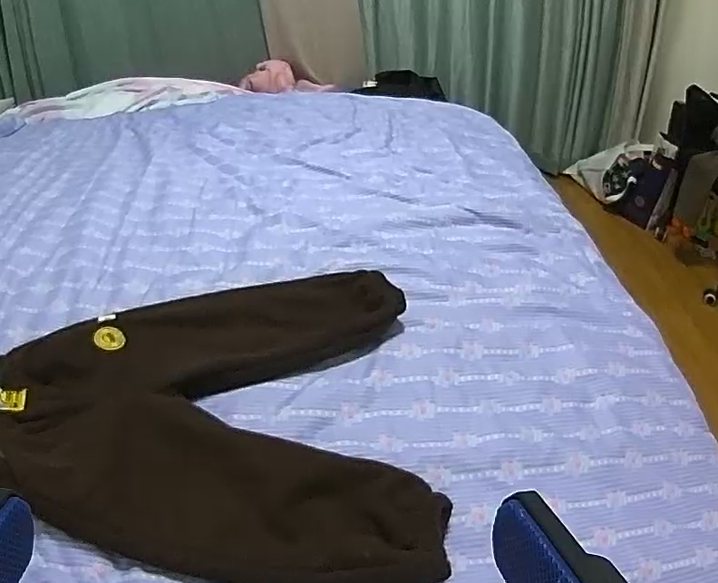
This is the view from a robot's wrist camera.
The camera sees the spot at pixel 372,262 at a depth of 90.5 cm.
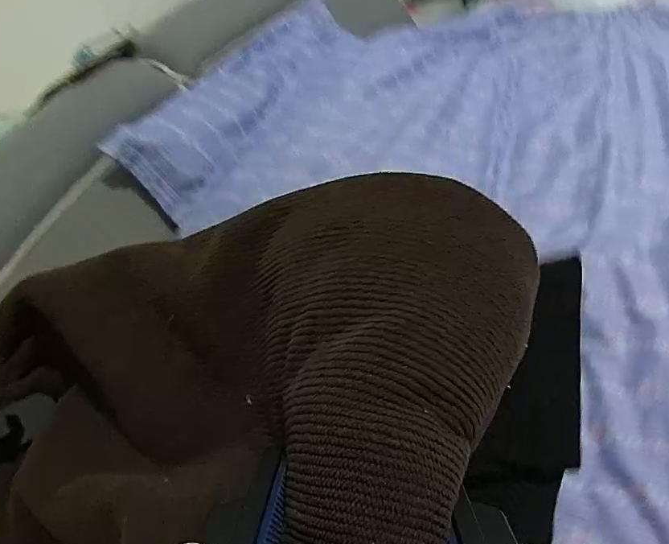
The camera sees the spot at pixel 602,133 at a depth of 65.7 cm.
